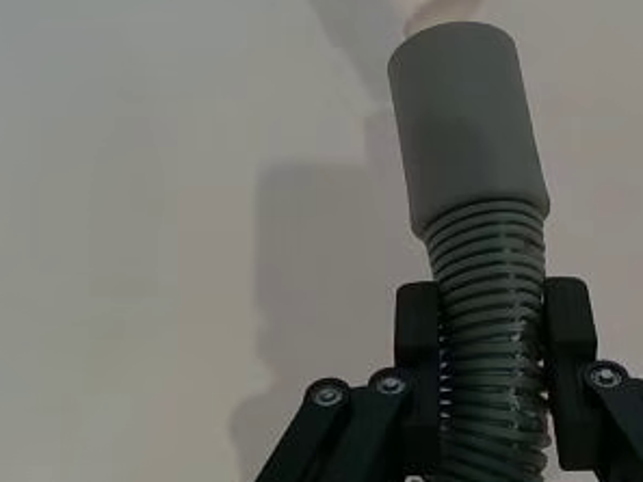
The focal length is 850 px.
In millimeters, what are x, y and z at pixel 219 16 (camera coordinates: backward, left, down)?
(-307, 35, -80)

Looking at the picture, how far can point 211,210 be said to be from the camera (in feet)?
0.914

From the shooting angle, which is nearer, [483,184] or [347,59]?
[483,184]

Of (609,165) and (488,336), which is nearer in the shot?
(488,336)

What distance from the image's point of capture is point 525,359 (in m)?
0.160

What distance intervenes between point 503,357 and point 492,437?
15mm

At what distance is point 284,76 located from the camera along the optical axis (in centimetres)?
30.3

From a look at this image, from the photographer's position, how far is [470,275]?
6.51 inches

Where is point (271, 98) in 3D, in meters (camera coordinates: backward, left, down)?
(-0.299, 0.016, -0.049)

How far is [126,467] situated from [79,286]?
0.180ft

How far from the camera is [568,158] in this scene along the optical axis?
0.322m

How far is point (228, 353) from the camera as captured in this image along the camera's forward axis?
0.263m

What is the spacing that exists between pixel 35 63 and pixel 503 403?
0.200m

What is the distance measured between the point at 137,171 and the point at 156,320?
0.049 m

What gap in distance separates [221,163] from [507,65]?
0.437 feet

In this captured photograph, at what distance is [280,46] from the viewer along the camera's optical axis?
1.008 ft

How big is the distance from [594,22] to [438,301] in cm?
23.6

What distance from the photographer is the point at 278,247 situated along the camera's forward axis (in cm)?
27.8

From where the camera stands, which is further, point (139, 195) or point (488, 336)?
point (139, 195)

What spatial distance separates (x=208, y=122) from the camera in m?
0.291

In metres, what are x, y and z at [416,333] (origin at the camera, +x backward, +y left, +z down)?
(-0.160, -0.018, 0.018)
